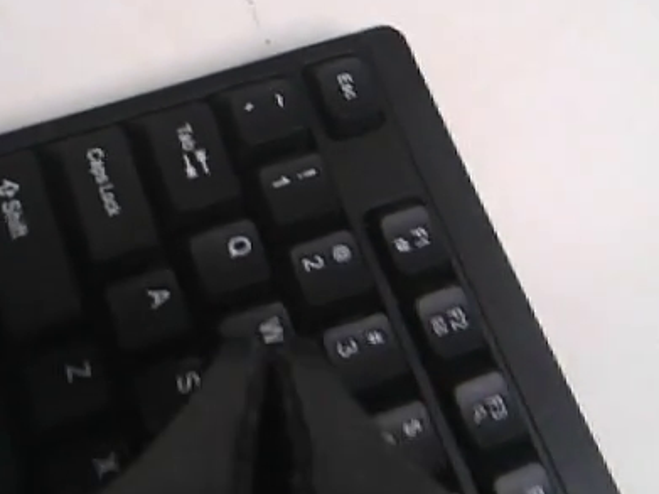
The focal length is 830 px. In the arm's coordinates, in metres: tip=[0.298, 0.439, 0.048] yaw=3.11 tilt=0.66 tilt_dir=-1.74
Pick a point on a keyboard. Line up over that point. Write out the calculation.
Keyboard: pixel (14, 300)
Spot straight below the gripper: (224, 448)
Gap right in the picture ≈ -0.044 m
Gap up in the picture ≈ 0.027 m
Picture right, in the arm's axes = (cos(yaw), sin(yaw)) = (cos(3.11), sin(3.11)) = (-1.000, 0.032)
Picture up, in the arm's axes = (-sin(yaw), cos(yaw)) = (-0.032, -1.000)
Move = gap right * picture right + gap up * picture up = -0.044 * (-1.000, 0.032) + 0.027 * (-0.032, -1.000) = (0.043, -0.028) m
Target = tip + move = (0.298, 0.439) + (0.043, -0.028) = (0.341, 0.411) m
Distance to move = sqrt(0.043^2 + (-0.028)^2) = 0.051 m
Lined up to begin with (within 0.02 m)? 0.051 >= 0.02, so no
